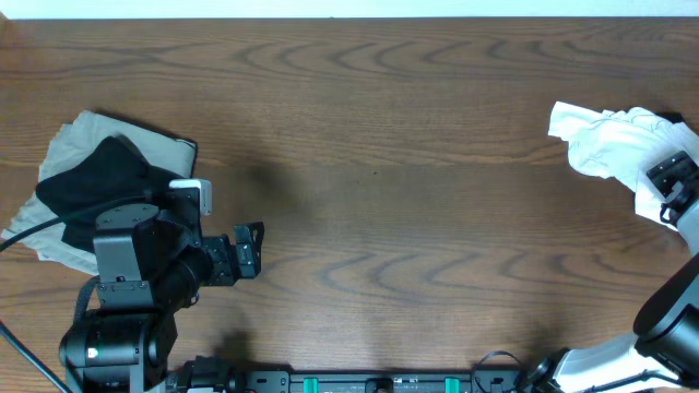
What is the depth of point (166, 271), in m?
0.52
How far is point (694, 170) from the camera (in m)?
0.79
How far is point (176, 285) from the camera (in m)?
0.52
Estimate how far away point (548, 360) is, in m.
0.71
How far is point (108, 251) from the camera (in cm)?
45.0
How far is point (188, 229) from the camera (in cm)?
59.9
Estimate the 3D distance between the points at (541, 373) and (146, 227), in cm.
56.6
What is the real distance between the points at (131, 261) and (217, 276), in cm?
14.6
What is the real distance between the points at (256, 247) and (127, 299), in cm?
19.2
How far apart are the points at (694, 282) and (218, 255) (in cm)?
48.4
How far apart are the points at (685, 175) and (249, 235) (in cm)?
68.9
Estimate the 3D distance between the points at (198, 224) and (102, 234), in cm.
23.9
